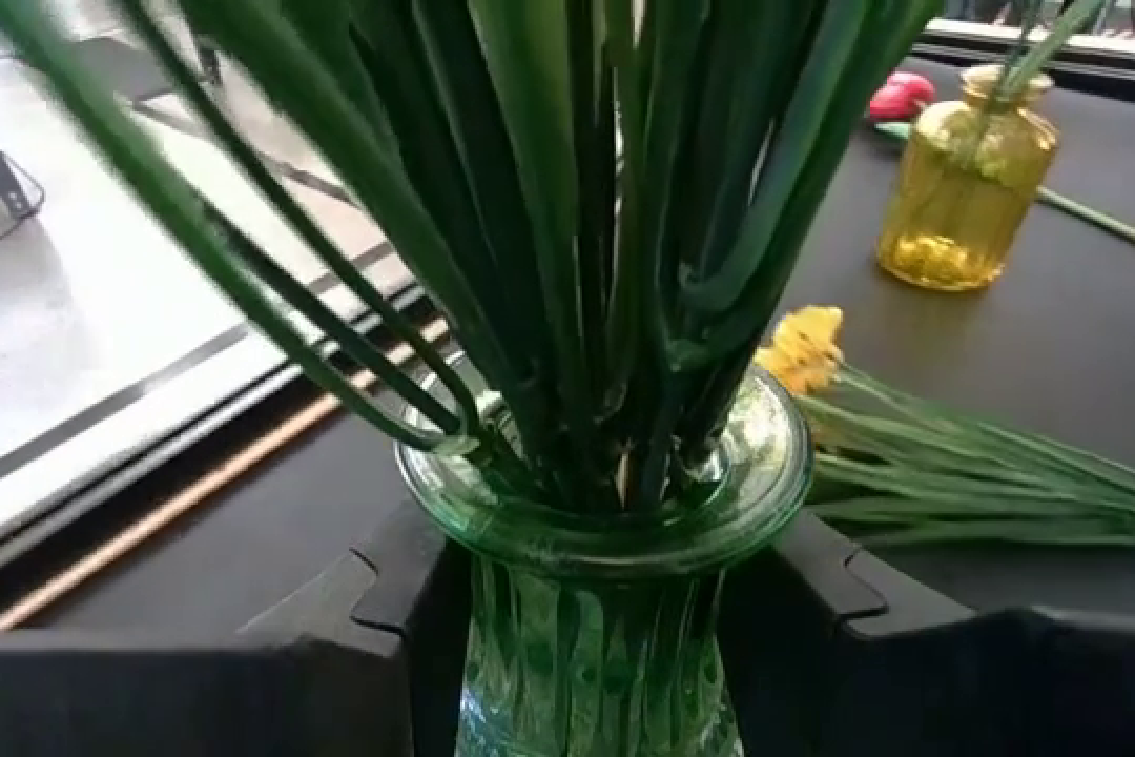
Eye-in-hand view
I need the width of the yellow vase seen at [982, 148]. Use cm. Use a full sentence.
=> The yellow vase seen at [982, 148] is approximately 6.2 cm in width.
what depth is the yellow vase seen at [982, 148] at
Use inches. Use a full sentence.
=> From the lens, the yellow vase seen at [982, 148] is about 12.2 in away.
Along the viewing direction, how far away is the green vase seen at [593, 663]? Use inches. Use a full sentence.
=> The distance between the lens and the green vase seen at [593, 663] is 3.2 in.
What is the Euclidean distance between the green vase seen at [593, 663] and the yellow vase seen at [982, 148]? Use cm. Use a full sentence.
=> As the crow flies, the green vase seen at [593, 663] to the yellow vase seen at [982, 148] is 33.8 cm.
